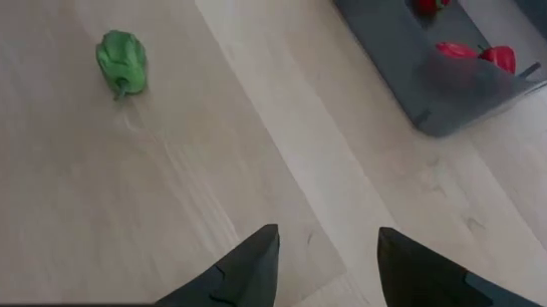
- Would you say the end effector should go up or down, in its camera view, to point directly at the grey bin at <450, 81>?
- up
- Relative to my fingertips, how far to the side is the grey bin at <450, 81>?
- 3.1 inches right
- distance from fingertips to the pepper at <121, 58>?
- roughly 6.5 inches
- Along the tool's pointing axis, how far past the tip is the grey bin at <450, 81>?
- roughly 4.2 inches
